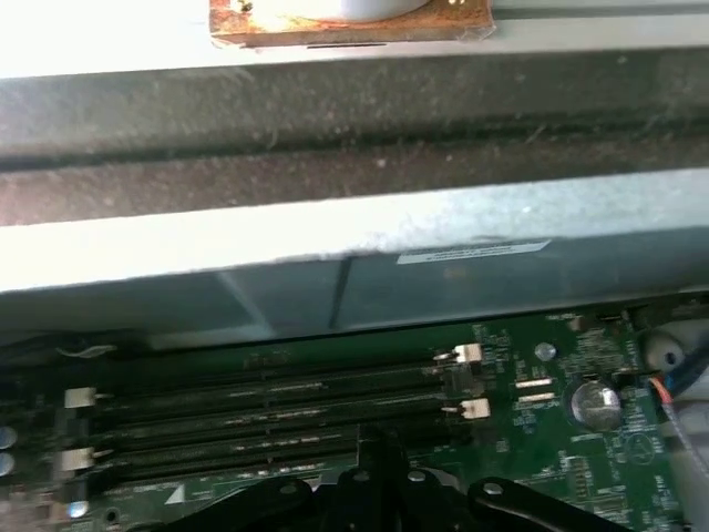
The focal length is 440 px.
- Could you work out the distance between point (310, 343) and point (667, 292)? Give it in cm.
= 15.2
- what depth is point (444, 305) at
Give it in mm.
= 148
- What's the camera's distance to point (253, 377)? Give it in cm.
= 17.5
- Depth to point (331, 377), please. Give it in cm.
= 17.7
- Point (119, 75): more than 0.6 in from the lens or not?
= yes
